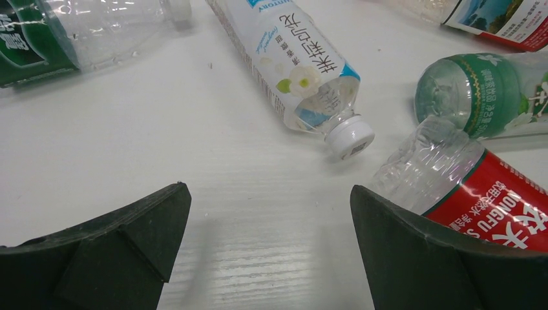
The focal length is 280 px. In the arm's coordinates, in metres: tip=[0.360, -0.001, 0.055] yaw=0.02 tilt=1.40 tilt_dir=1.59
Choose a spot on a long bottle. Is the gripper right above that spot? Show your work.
Long bottle: pixel (307, 77)
Where the gripper would land: (268, 217)
Error right in the image ≈ 0.022 m
Error up in the image ≈ 0.075 m
Image right, in the arm's axes = (cos(yaw), sin(yaw)) = (cos(0.02), sin(0.02)) = (1.000, 0.020)
Image up, in the arm's axes = (-sin(yaw), cos(yaw)) = (-0.020, 1.000)
Move = error right × image right + error up × image up = 0.022 × (1.000, 0.020) + 0.075 × (-0.020, 1.000) = (0.020, 0.075) m
New position = tip + move = (0.360, -0.001) + (0.020, 0.075) = (0.380, 0.074) m
Distance to move = √(0.020² + 0.075²) = 0.078 m
Lined up (within 0.02 m)? 0.078 ≥ 0.02, so no
